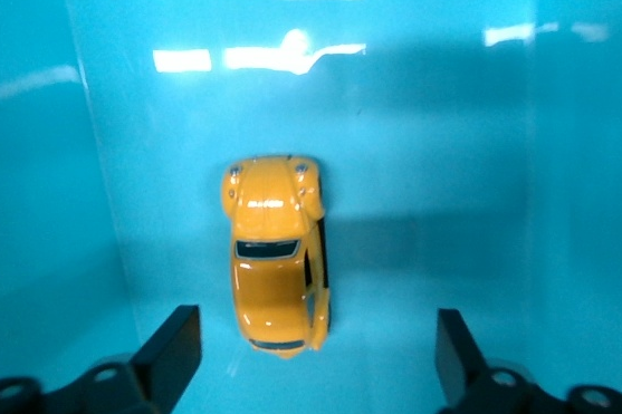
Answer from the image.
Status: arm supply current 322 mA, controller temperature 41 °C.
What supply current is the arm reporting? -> The arm is reporting a supply current of 322 mA.
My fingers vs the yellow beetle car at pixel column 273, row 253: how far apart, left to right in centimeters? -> Approximately 2.4 centimetres left.
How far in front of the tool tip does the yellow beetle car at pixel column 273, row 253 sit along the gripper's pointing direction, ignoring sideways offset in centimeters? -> About 3.8 centimetres, forward only.
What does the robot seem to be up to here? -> Probably picking up a toy car
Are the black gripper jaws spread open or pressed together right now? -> The jaws are spread open with a wide gap between them.
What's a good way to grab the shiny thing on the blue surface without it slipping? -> Line the jaws up with its two long sides and squeeze gently, since its surface looks smooth and its wheels may let it roll.
